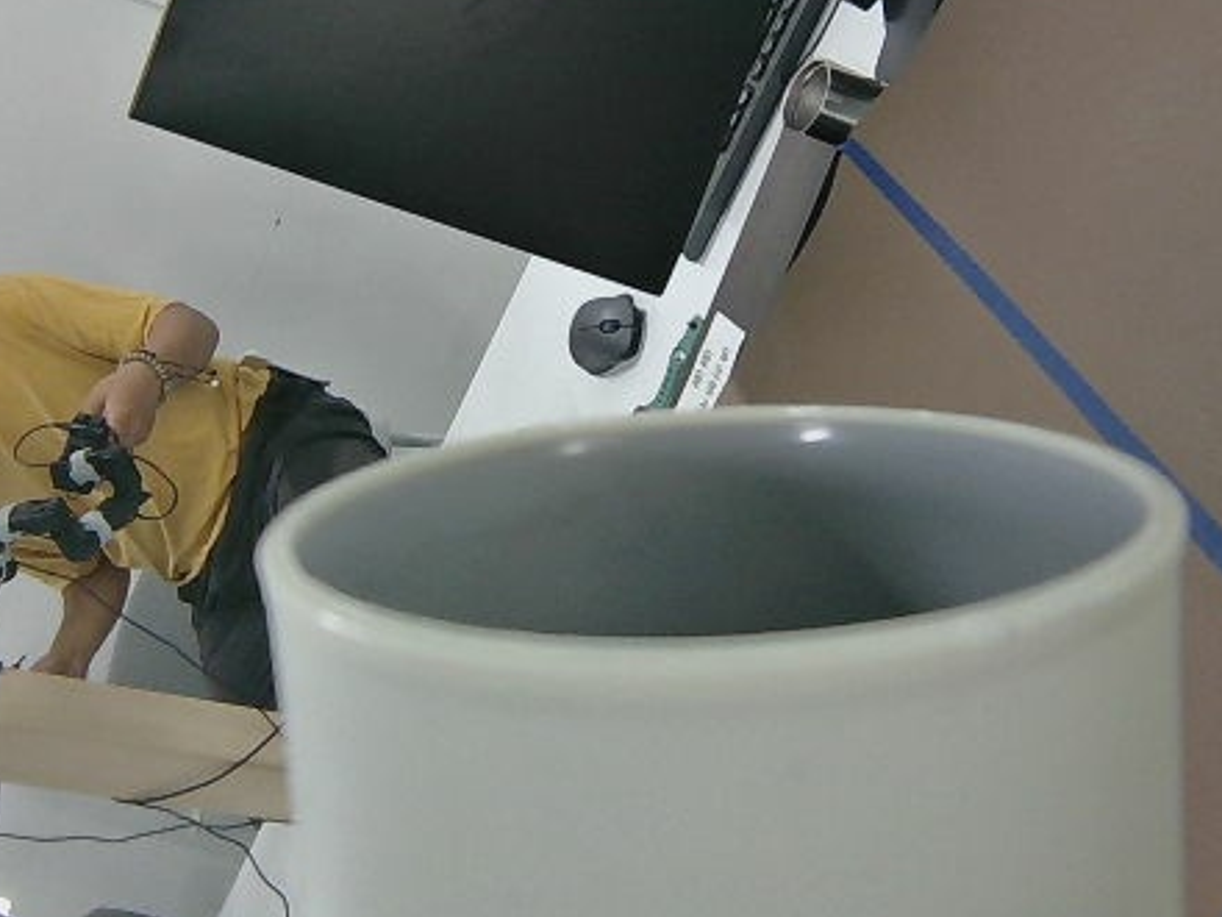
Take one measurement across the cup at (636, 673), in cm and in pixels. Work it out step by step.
Actual span: about 8.4 cm
Edge pixels: (279, 673), (1178, 673)
Span in pixels = 1178 - 279 = 899 px
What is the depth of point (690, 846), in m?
0.104
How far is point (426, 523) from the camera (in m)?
0.158
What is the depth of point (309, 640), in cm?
11.5
